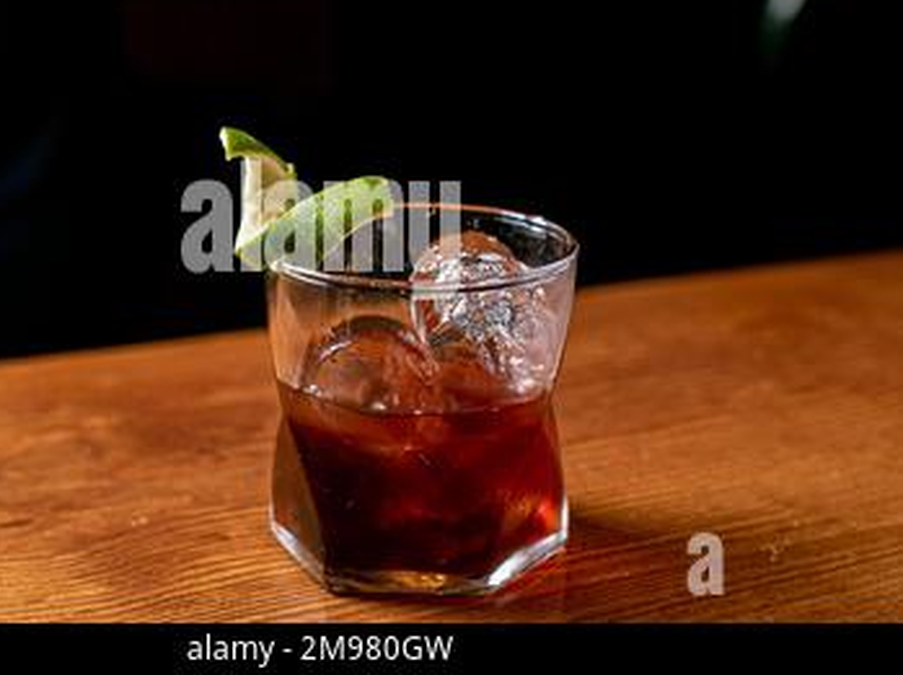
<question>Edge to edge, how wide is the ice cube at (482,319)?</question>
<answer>about 3.5 cm</answer>
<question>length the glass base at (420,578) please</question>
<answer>about 7.1 cm</answer>
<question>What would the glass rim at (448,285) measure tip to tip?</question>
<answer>about 8.4 cm</answer>
